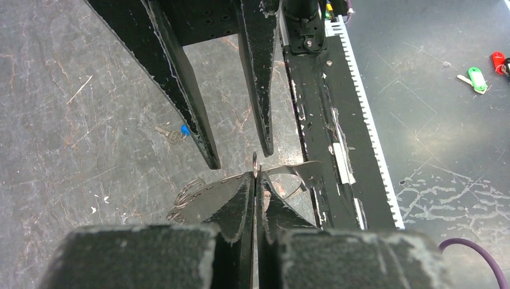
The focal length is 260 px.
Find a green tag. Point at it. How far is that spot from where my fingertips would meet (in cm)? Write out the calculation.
Where the fingertips would meet: at (255, 177), depth ≈ 14.9 cm
Green tag: at (479, 83), depth ≈ 46.6 cm
Forward = object depth - fingertip depth = 46.6 - 14.9 = 31.7 cm
Right of the fingertips ≈ 40.0 cm
Down from the fingertips ≈ -12.9 cm
Distance = √(forward² + right² + down²) = √(31.7² + 40.0² + (-12.9)²) = 52.6 cm
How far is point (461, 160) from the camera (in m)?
0.43
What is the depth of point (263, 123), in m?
0.13
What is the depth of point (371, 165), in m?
0.43
